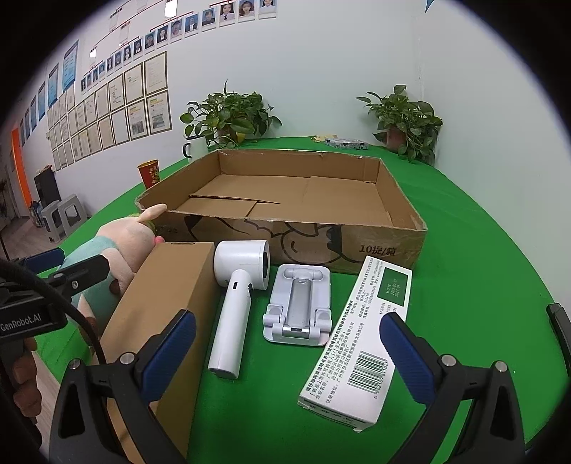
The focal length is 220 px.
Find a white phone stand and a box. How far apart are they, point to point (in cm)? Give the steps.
White phone stand: pixel (298, 313), depth ~ 20.2 cm
Box: pixel (330, 210), depth ~ 38.6 cm
Offset in the image plane ~ 14.4 cm
Depth offset = 38.6 - 20.2 = 18.4 cm
Distance = sqrt(offset in the image plane**2 + depth offset**2) = sqrt(14.4**2 + 18.4**2) = 23.4 cm
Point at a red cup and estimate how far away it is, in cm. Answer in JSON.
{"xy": [149, 170], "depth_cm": 54.2}
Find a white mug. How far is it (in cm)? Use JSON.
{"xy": [199, 149], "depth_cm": 74.8}
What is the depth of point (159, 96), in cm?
110.5
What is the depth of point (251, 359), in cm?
18.4
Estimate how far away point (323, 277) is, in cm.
24.6
